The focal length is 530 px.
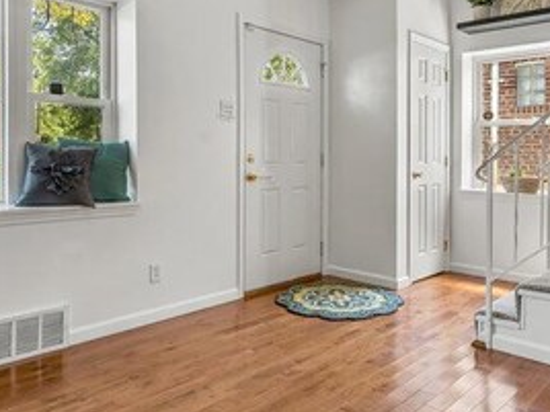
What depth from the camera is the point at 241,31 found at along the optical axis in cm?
399

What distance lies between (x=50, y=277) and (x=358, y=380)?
72.2 inches

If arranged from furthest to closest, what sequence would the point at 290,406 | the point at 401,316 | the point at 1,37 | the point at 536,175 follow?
1. the point at 536,175
2. the point at 401,316
3. the point at 1,37
4. the point at 290,406

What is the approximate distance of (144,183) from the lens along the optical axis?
3.56 meters

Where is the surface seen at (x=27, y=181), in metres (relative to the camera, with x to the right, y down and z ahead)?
(-1.44, -0.15, 3.13)

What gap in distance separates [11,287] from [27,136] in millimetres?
901

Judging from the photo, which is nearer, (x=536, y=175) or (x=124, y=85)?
(x=124, y=85)

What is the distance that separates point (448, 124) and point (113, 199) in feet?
10.3

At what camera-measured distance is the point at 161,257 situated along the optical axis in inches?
145

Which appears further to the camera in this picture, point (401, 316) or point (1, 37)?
point (401, 316)

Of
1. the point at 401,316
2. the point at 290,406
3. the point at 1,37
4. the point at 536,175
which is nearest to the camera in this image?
the point at 290,406

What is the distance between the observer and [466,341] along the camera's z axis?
325 cm

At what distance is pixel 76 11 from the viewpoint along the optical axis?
3.42m

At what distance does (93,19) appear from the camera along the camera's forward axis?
3482 mm

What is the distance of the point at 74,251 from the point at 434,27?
138 inches

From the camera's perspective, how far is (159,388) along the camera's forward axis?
8.78 ft

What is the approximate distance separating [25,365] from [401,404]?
6.50 feet

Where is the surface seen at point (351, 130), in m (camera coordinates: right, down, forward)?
(0.68, -0.68, 4.62)

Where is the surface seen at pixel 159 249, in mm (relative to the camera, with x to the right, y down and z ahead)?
(-782, 281, 3658)

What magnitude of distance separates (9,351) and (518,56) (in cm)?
444

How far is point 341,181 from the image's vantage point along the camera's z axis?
4725mm

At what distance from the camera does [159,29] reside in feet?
11.6

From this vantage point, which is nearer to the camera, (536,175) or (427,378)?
(427,378)
